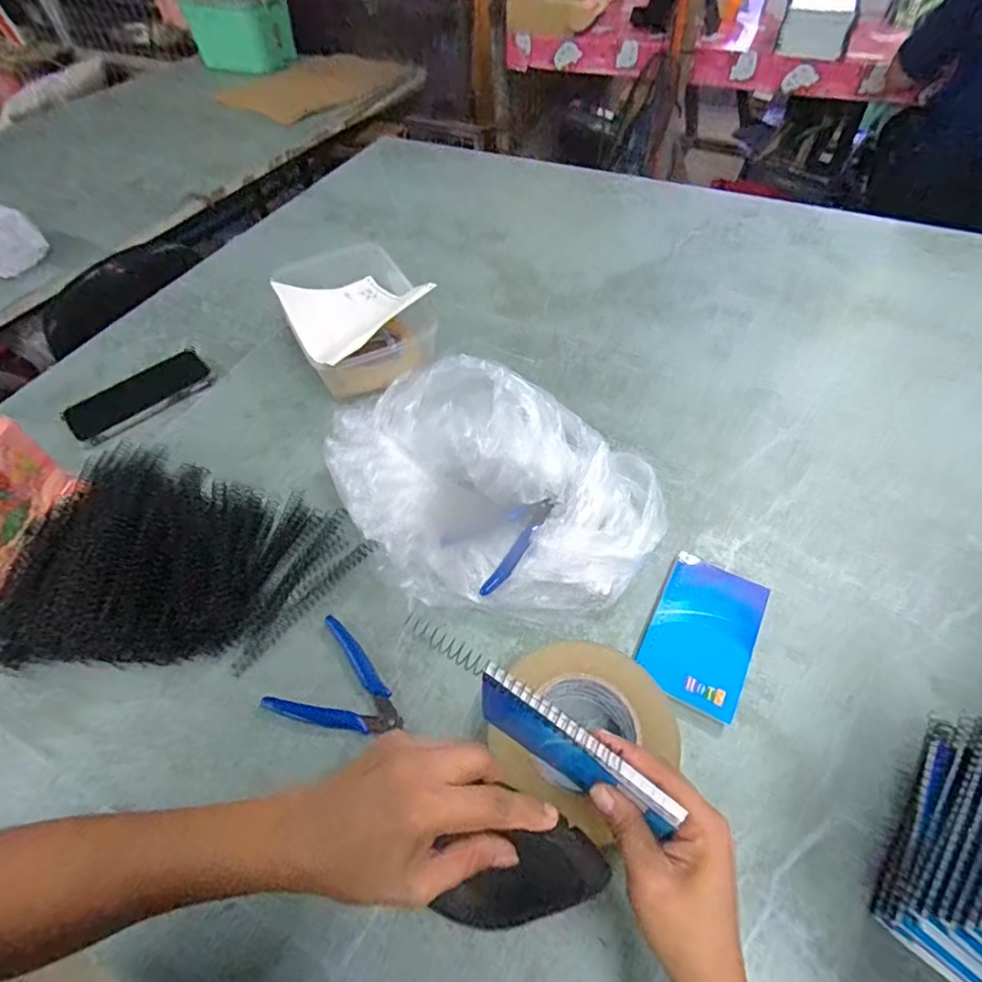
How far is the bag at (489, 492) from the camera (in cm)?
50.7
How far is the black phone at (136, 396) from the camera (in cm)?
66.1
